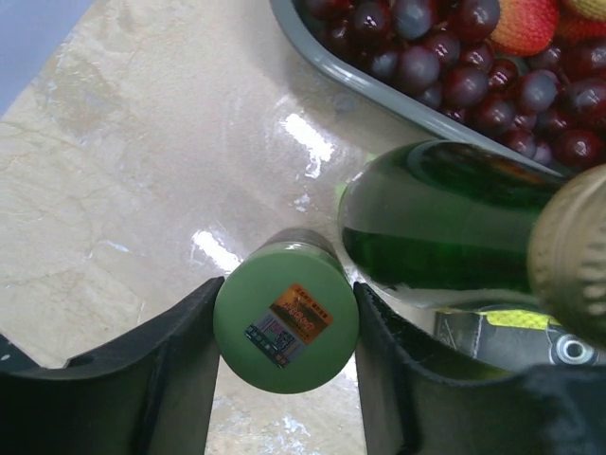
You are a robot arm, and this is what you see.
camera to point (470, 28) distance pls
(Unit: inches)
I'd say 6.6 inches.
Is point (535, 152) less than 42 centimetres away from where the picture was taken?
Yes
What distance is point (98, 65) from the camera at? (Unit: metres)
Point (98, 65) sits about 0.224 metres away.
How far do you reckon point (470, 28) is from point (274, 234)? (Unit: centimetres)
About 14.8 centimetres, straight-line.
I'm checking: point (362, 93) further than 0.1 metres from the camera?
Yes
